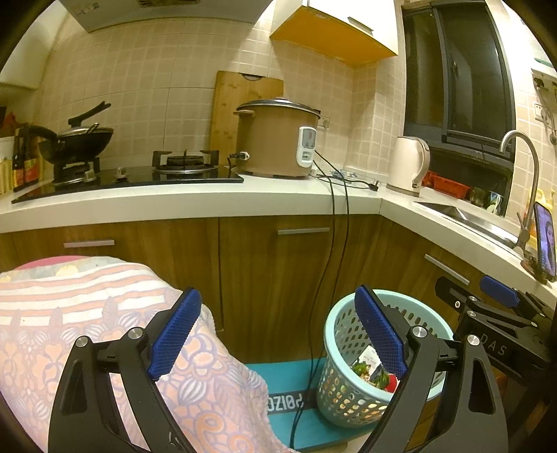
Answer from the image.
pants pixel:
Can't see any pants
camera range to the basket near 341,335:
41.8 cm
